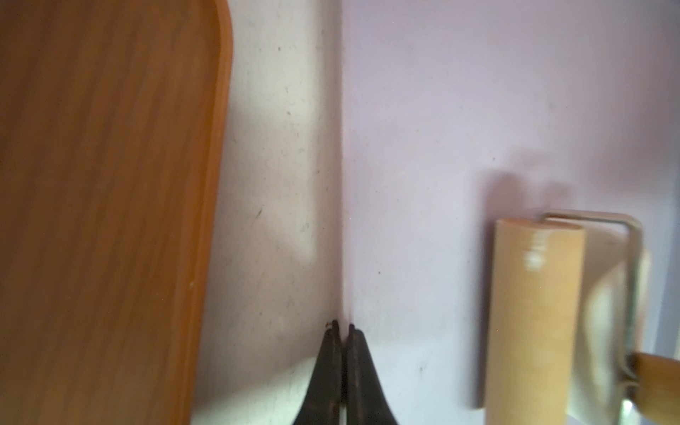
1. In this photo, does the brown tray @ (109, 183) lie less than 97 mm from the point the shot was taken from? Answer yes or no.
yes
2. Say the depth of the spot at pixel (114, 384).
approximately 74 mm
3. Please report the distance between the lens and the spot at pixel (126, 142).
approximately 68 mm
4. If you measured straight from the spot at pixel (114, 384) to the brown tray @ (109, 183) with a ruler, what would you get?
approximately 58 mm
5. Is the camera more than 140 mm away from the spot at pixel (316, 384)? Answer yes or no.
no
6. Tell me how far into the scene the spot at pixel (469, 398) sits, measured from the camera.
approximately 125 mm
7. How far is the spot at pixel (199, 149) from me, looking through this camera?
approximately 74 mm
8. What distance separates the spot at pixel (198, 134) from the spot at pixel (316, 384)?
approximately 77 mm
